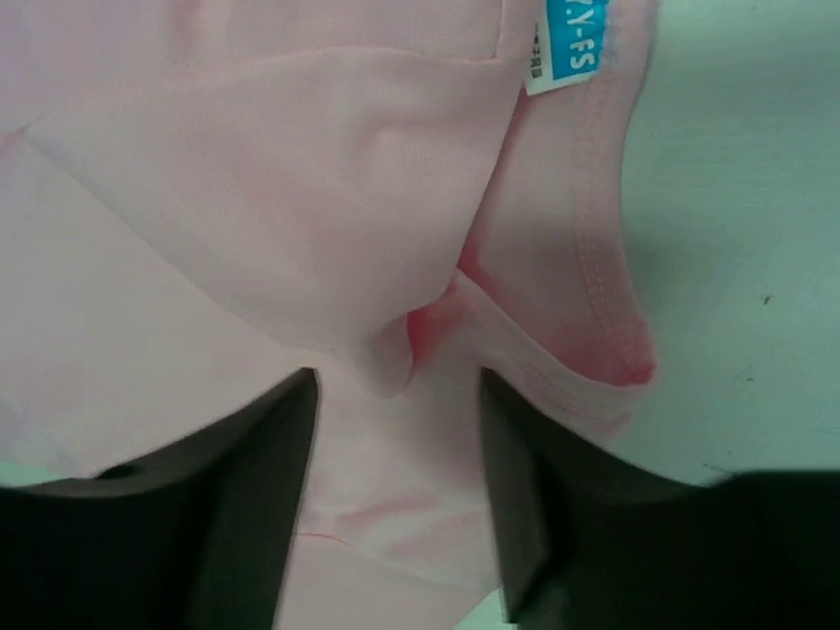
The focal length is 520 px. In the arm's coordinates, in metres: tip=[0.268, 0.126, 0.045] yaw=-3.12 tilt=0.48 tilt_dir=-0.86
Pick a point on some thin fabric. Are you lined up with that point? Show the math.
Thin fabric: at (255, 189)
Spot straight below the gripper: (438, 316)
Error right in the image: about -0.066 m
Error up in the image: about 0.039 m
Image right, in the arm's axes = (cos(yaw), sin(yaw)) = (cos(-3.12), sin(-3.12)) = (-1.000, -0.022)
Image up, in the arm's axes = (-sin(yaw), cos(yaw)) = (0.022, -1.000)
Move = error right * image right + error up * image up = -0.066 * (-1.000, -0.022) + 0.039 * (0.022, -1.000) = (0.067, -0.038) m
Goal = tip + move = (0.268, 0.126) + (0.067, -0.038) = (0.335, 0.088) m
Distance to move = sqrt(0.067^2 + (-0.038)^2) = 0.077 m
Lined up (within 0.02 m)? 0.077 >= 0.02, so no
